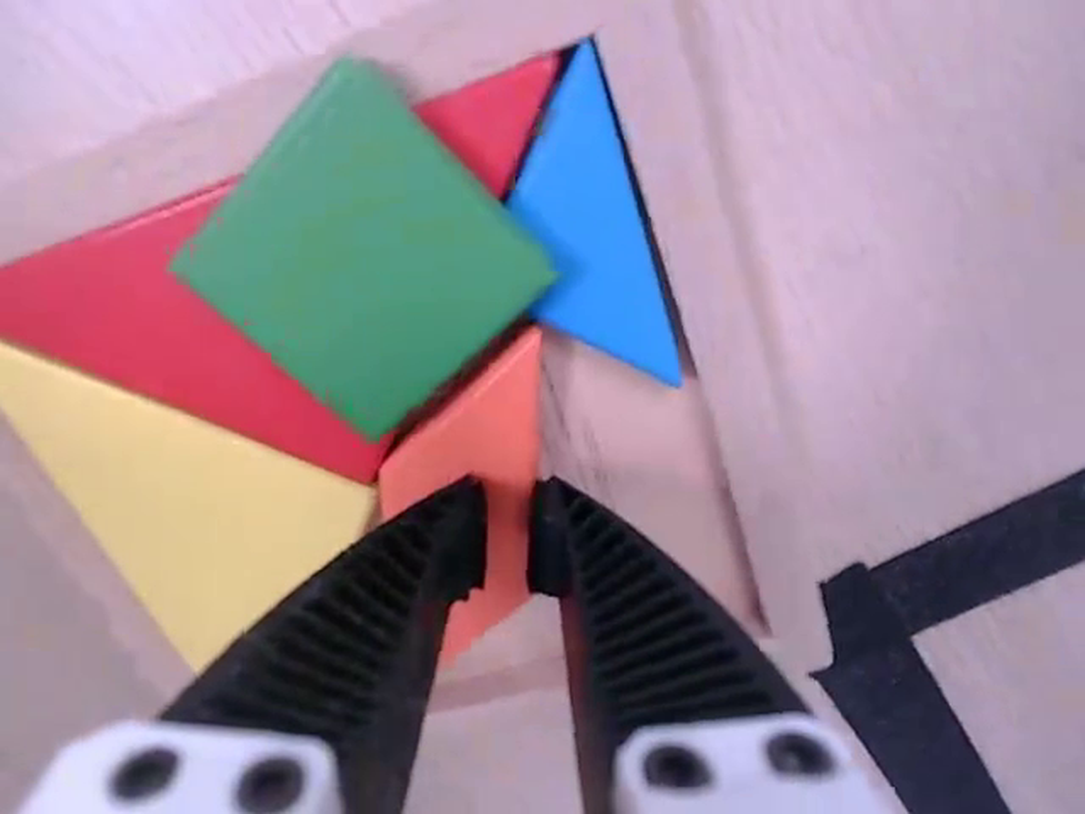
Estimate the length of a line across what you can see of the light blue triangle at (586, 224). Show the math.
Actual size ≈ 1.5 cm
Endpoints: (537, 239), (643, 209)
Size in the image = √((643 - 537)² + (239 - 209)²) = 110 px
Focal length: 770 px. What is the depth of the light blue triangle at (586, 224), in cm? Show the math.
Depth = focal length · actual size / size in the image = 770 · 1.5 / 110 = 10.5 cm
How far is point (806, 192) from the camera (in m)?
0.107
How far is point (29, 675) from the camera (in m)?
0.151
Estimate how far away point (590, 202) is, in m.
0.105
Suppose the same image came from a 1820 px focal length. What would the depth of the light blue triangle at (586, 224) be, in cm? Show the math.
Depth = focal length · actual size / size in the image = 1820 · 1.5 / 110 = 24.8 cm
